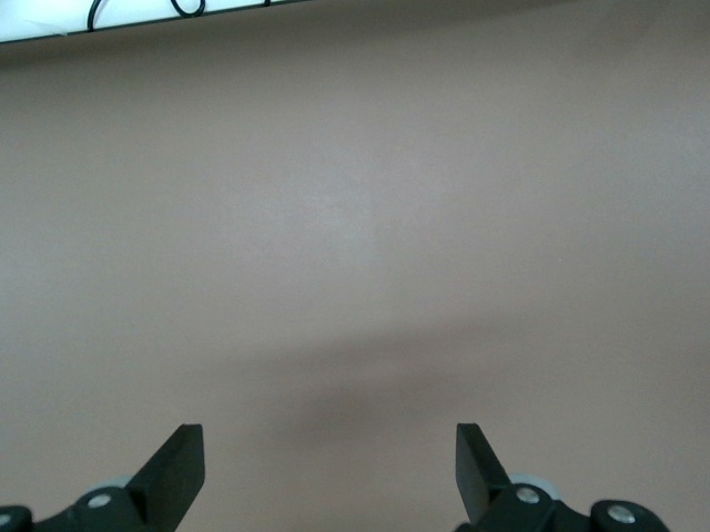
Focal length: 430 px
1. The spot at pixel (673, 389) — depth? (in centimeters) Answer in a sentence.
The camera's distance to the spot at pixel (673, 389) comes out to 53.4 cm.
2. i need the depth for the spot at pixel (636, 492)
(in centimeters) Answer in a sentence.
From the viewpoint of this photo, the spot at pixel (636, 492) is 53.1 cm away.
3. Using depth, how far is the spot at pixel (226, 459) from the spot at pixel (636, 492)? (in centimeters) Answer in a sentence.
The Euclidean distance from the spot at pixel (226, 459) to the spot at pixel (636, 492) measures 51.1 cm.
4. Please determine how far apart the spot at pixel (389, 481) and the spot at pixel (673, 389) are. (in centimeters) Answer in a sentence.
distance from the spot at pixel (389, 481) to the spot at pixel (673, 389) is roughly 37.4 cm
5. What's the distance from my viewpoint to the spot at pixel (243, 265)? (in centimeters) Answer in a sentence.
The camera is separated from the spot at pixel (243, 265) by 53.0 cm.
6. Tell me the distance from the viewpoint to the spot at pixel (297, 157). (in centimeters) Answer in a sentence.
The estimated depth of the spot at pixel (297, 157) from the camera is 52.9 cm.
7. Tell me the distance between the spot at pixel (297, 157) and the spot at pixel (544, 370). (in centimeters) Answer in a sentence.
As the crow flies, the spot at pixel (297, 157) to the spot at pixel (544, 370) is 40.3 cm.
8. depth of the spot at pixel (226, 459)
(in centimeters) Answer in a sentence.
Relative to the camera, the spot at pixel (226, 459) sits at a depth of 53.3 cm.
